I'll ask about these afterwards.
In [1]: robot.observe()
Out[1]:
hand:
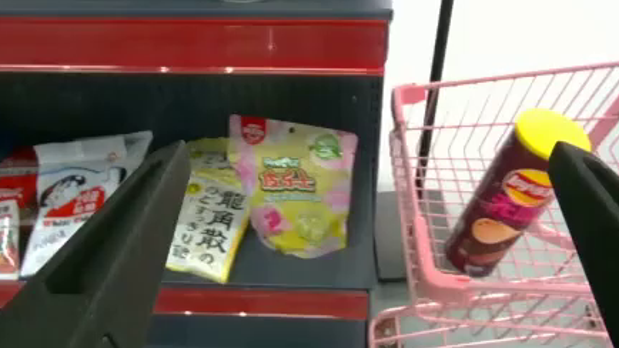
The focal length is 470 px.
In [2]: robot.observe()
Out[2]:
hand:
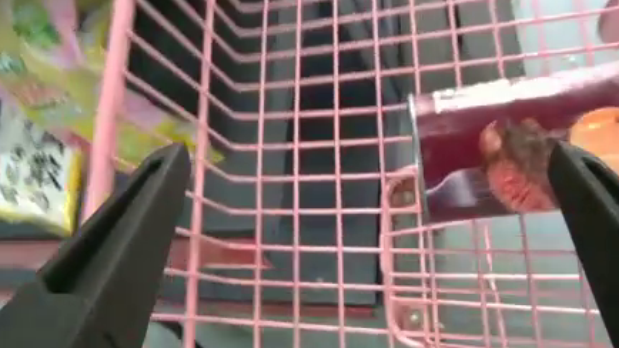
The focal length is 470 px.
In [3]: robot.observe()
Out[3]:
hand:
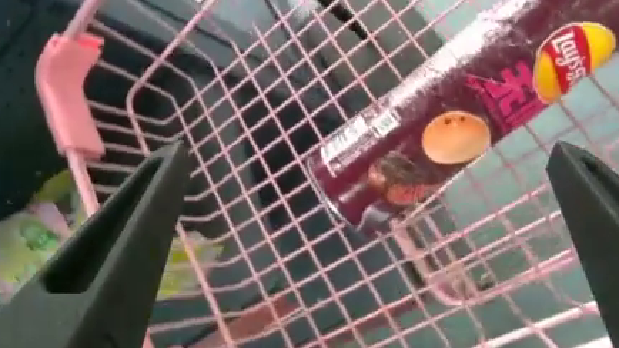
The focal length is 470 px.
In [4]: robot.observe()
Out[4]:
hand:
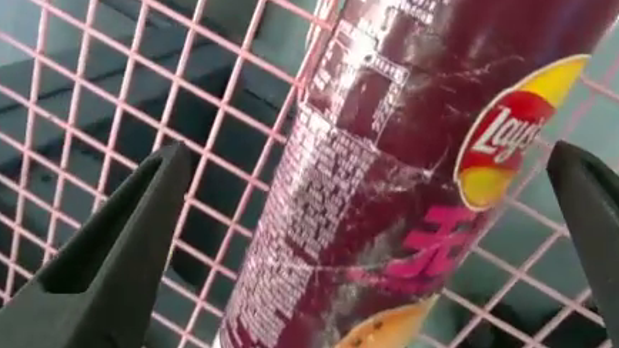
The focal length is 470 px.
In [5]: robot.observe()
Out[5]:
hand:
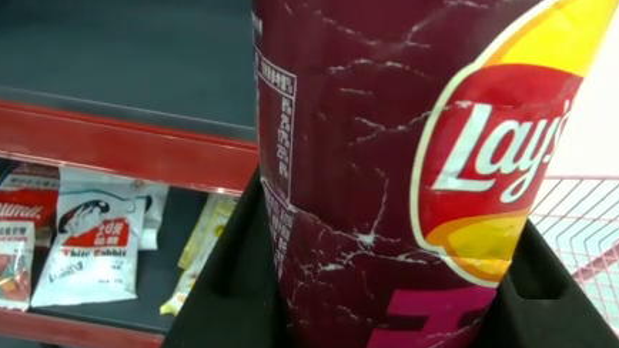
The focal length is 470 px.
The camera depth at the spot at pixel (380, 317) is 73mm.
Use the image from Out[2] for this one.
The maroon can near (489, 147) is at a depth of 203mm.
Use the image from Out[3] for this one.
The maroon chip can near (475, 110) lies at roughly 269mm from the camera.
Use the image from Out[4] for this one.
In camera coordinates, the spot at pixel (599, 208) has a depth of 94mm.
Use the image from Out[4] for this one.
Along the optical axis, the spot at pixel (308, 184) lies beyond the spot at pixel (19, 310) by 61mm.
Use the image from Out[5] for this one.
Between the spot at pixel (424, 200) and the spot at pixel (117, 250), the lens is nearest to the spot at pixel (424, 200).
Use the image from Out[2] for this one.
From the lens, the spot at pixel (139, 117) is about 343mm away.
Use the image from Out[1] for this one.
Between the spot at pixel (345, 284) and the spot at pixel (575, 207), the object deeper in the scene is the spot at pixel (345, 284).
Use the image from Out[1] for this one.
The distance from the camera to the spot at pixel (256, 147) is 616mm.
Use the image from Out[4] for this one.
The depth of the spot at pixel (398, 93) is 114mm.
